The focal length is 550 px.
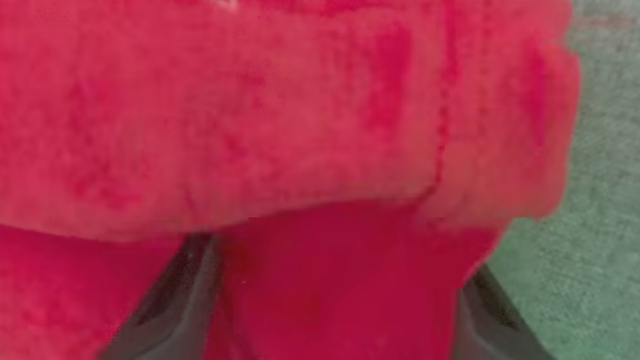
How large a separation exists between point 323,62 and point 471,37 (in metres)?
0.021

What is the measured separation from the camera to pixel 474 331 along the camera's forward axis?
79mm

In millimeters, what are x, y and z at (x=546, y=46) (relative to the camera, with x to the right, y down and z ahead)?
(32, -19, 78)

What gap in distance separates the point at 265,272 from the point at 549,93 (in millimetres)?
53

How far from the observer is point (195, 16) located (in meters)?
0.083

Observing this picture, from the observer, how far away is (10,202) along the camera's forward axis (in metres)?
0.090

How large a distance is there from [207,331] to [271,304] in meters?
0.012

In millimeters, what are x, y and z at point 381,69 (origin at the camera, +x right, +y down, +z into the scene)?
(9, -16, 78)

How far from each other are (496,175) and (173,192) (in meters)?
0.049

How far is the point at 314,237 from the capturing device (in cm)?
9.1

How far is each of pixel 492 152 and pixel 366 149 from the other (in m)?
0.018

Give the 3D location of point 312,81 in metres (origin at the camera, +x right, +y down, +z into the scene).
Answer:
(-0.001, -0.014, 0.080)

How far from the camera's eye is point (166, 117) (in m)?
0.084

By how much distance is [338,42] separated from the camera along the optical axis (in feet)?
0.261

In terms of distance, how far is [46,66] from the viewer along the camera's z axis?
0.283 ft

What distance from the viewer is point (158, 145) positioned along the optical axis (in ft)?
0.277

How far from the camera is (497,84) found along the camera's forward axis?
7.7 cm

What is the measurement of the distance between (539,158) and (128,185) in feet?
0.204
